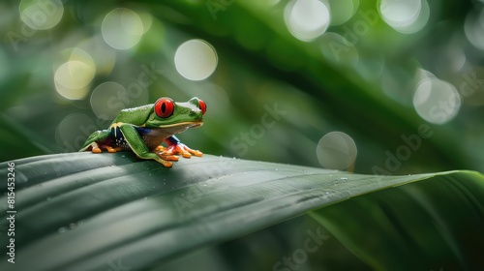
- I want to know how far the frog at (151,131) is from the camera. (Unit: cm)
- 27.1 centimetres
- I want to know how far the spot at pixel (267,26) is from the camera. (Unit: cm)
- 32.5 centimetres
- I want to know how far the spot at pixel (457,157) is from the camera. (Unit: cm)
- 31.2 centimetres
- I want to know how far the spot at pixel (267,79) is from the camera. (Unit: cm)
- 36.1 centimetres
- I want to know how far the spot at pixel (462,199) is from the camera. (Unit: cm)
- 18.8 centimetres
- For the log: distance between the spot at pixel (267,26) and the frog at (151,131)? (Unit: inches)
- 3.5 inches
